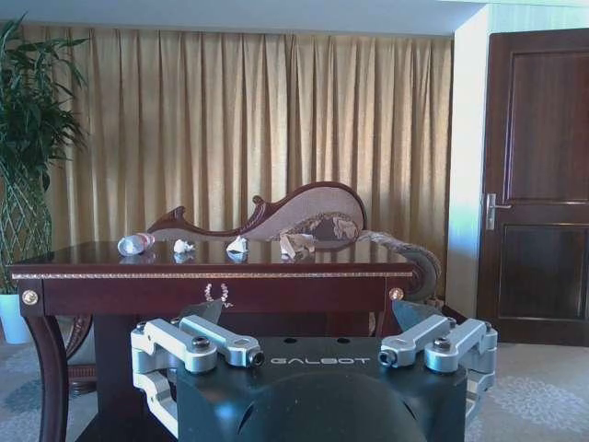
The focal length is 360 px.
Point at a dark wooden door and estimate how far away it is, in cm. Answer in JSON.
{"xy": [538, 184], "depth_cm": 231.0}
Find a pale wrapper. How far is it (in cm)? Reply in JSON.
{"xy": [294, 245], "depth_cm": 122.6}
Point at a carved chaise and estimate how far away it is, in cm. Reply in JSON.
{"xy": [304, 215], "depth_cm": 260.3}
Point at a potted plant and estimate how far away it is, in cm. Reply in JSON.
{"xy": [28, 148], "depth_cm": 233.5}
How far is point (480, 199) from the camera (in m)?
2.42
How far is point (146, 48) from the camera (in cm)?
302.4
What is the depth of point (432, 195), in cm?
333.1
